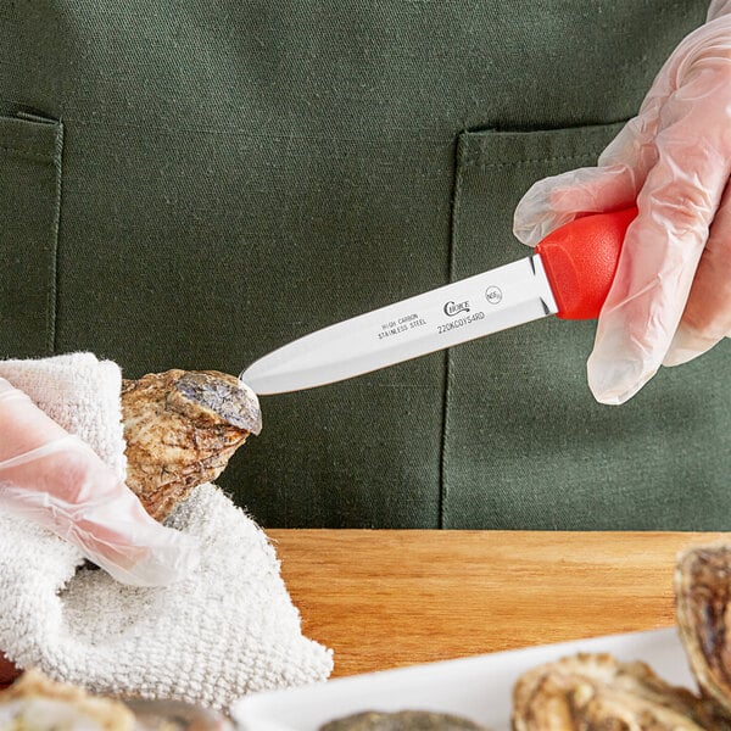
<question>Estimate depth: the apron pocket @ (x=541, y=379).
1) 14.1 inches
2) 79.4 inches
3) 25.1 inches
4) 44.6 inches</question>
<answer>3</answer>
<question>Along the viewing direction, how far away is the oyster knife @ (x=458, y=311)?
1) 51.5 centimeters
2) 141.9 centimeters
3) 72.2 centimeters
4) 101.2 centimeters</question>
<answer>1</answer>
